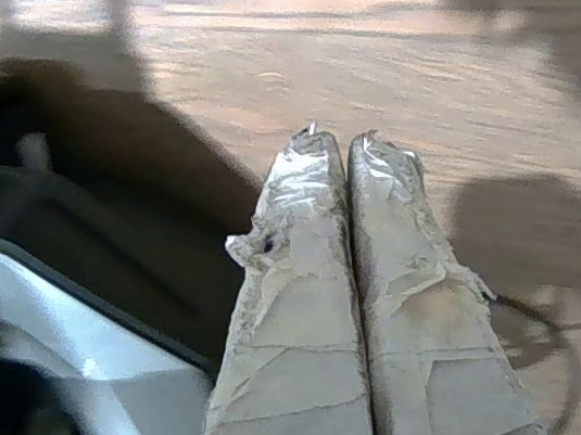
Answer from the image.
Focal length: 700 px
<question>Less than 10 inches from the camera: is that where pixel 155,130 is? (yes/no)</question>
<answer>No</answer>
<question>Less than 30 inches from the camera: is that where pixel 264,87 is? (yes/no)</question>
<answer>Yes</answer>
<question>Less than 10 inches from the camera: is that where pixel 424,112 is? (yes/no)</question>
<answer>No</answer>
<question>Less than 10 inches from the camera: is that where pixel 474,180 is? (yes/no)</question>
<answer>No</answer>
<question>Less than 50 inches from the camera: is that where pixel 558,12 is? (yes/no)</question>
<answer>Yes</answer>
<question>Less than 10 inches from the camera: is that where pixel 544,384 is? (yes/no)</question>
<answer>No</answer>
